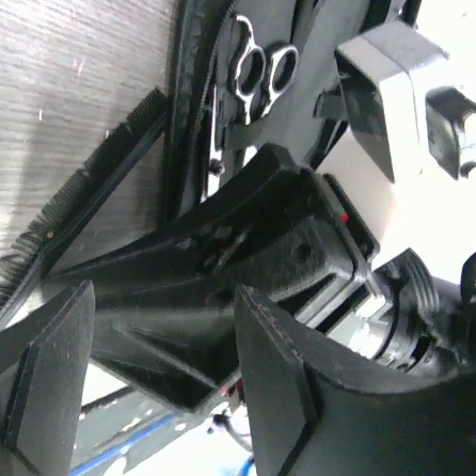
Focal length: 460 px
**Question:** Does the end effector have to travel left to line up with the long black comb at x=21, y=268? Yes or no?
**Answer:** Yes

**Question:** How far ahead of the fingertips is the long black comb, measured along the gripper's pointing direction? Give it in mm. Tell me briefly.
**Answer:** Roughly 32 millimetres.

